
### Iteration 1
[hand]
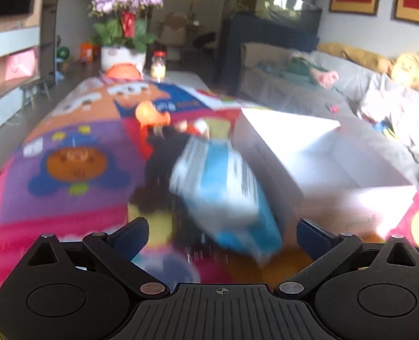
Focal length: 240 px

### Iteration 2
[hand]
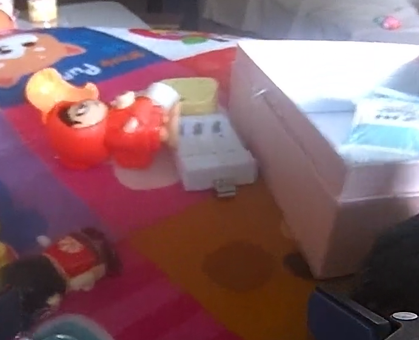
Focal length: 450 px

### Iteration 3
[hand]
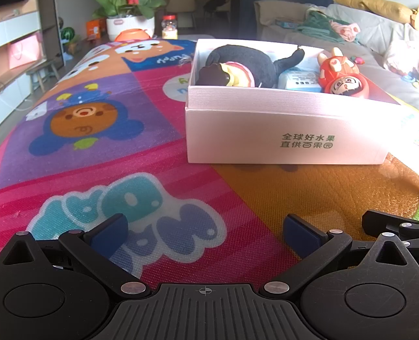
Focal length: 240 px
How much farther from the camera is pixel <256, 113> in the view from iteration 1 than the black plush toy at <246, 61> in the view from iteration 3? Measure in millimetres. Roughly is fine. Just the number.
90

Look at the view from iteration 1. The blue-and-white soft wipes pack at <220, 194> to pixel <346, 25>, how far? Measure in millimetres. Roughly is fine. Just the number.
2352

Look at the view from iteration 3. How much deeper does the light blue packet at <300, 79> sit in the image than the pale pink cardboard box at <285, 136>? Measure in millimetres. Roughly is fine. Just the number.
78

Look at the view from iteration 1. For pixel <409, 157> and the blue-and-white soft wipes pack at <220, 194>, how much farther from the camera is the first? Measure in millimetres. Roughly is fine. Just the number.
505

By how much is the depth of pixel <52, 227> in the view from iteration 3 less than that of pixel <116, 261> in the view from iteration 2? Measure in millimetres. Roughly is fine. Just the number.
80

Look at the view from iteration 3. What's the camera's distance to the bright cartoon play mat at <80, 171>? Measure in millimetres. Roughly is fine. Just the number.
187

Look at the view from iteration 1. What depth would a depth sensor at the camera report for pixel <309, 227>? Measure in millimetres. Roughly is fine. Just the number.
114

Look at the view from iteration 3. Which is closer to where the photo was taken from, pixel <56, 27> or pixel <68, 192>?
pixel <68, 192>

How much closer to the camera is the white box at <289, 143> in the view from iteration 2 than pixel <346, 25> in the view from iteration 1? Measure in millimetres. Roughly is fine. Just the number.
1356

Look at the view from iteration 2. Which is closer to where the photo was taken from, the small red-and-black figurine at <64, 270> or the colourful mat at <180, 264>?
small red-and-black figurine

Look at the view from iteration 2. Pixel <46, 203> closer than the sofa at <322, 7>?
Yes

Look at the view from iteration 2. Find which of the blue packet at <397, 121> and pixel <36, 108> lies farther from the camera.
pixel <36, 108>

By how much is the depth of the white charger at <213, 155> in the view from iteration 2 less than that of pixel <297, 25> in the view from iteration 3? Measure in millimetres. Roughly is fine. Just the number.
1081

